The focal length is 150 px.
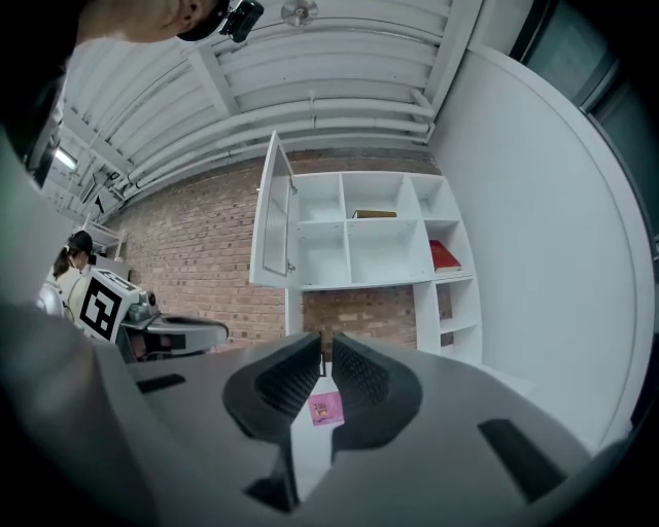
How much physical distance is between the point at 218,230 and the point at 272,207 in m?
0.927

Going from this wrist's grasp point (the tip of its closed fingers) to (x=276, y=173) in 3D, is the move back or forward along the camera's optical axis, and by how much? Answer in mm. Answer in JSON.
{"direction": "forward", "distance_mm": 466}

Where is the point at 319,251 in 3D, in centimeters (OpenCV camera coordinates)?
(-5.5, -4.3, 97.1)

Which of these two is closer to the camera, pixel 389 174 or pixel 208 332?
pixel 208 332

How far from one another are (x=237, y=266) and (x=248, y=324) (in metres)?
0.425

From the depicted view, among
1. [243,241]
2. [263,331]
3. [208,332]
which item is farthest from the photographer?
[243,241]

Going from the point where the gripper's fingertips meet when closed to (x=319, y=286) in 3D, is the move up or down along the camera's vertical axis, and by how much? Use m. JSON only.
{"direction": "down", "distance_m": 0.070}

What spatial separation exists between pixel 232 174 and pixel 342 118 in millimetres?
1137

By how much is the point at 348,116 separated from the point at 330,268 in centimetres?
124.4

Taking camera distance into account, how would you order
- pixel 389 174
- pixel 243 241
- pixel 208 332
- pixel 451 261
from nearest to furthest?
pixel 208 332 < pixel 451 261 < pixel 389 174 < pixel 243 241

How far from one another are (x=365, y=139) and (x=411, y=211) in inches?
39.51

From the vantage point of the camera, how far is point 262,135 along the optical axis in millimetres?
1067

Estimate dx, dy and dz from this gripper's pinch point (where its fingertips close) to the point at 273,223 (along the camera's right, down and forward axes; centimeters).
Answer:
(-19.2, -17.8, 43.3)

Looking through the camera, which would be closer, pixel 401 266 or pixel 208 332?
pixel 208 332

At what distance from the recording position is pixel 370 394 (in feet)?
0.214

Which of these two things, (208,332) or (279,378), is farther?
(208,332)

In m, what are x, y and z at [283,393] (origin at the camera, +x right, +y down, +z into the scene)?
(-0.024, 0.072, 0.066)

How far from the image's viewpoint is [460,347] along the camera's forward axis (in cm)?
70.1

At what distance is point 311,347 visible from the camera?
9.5 centimetres

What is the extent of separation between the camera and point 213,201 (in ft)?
3.990

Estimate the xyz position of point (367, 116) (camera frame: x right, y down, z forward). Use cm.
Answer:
(31.8, -116.6, 100.2)

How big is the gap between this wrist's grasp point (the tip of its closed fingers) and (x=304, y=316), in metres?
0.902

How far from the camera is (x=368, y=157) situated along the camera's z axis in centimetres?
127.3

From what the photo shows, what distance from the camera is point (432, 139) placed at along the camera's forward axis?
118.6 centimetres

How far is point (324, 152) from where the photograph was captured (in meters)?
1.308

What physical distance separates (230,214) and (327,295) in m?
1.040

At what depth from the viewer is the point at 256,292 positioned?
38.99 inches
